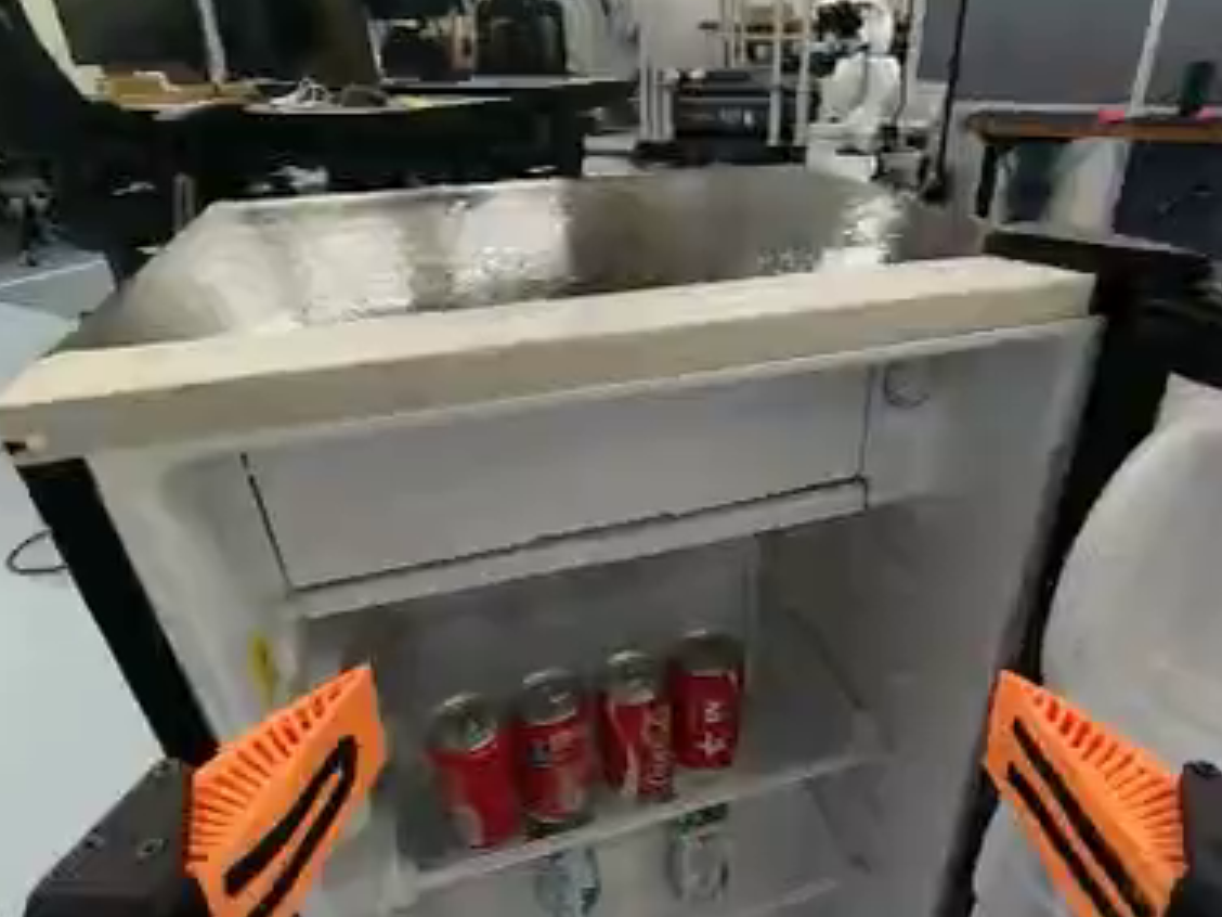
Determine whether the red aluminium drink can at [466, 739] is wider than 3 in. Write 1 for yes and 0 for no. 0
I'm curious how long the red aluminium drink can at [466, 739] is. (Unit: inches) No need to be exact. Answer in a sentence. I'd guess 4 in.
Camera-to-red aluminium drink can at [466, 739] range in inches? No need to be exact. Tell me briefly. Roughly 21 in.
